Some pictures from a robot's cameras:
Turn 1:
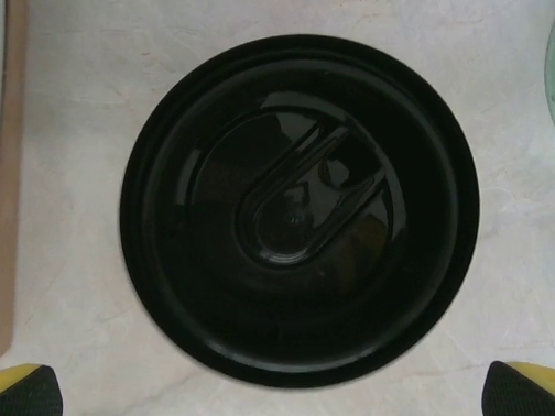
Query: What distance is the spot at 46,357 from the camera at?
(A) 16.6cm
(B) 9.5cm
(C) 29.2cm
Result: (A)
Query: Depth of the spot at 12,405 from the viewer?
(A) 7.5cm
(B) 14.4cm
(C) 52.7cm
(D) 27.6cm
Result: (A)
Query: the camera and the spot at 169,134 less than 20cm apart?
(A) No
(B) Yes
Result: (B)
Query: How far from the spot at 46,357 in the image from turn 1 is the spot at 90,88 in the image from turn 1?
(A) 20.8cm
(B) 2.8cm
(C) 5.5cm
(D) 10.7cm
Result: (D)
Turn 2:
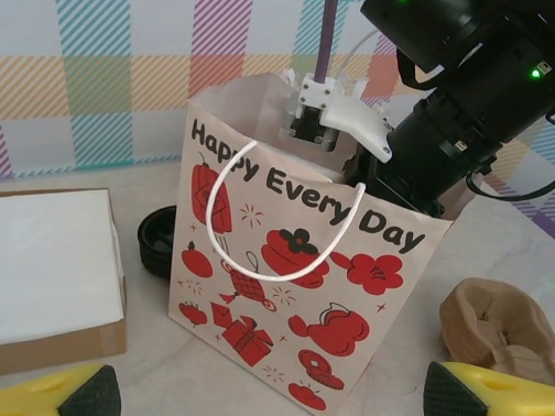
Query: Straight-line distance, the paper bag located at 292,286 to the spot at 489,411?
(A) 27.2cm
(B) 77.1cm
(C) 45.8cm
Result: (A)
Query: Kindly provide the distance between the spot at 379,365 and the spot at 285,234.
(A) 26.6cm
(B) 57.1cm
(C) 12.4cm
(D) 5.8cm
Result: (A)
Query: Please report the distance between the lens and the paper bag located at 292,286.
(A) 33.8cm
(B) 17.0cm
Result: (A)
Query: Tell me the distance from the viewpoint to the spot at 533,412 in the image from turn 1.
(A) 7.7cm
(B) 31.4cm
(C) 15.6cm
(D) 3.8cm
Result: (A)
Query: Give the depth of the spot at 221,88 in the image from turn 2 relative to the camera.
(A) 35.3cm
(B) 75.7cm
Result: (A)
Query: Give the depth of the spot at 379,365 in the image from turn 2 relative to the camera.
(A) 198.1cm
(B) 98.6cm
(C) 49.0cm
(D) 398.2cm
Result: (C)
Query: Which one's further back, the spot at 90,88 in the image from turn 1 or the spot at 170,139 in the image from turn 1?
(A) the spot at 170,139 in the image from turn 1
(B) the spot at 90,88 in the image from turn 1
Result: (B)
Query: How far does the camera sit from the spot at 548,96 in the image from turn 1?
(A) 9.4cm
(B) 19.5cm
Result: (B)
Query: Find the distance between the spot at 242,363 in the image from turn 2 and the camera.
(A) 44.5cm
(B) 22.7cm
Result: (A)
